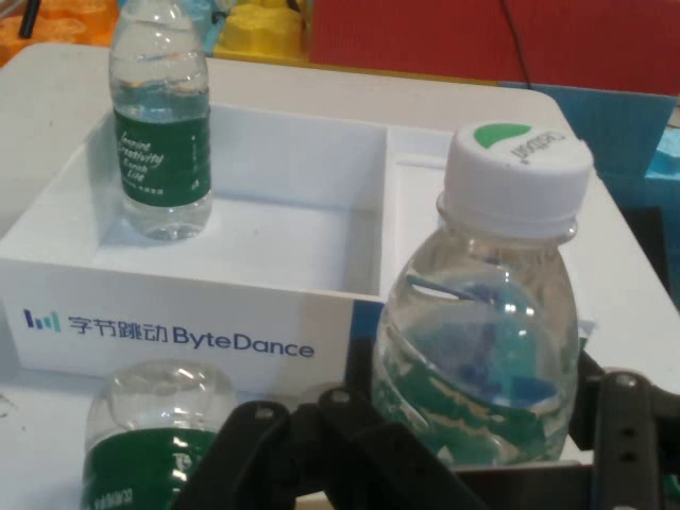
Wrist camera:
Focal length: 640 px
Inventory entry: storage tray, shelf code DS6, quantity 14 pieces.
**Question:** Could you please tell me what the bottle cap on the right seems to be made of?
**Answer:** White plastic

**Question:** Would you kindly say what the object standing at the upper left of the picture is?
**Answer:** A clear bottle

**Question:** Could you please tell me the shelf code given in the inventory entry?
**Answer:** The shelf code in the entry is DS6.

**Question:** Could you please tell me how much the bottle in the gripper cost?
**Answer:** I'm sorry, but the photo doesn't show what the bottle cost.

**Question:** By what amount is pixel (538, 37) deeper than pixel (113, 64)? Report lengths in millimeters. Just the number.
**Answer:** 596

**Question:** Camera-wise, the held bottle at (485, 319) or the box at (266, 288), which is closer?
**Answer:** held bottle

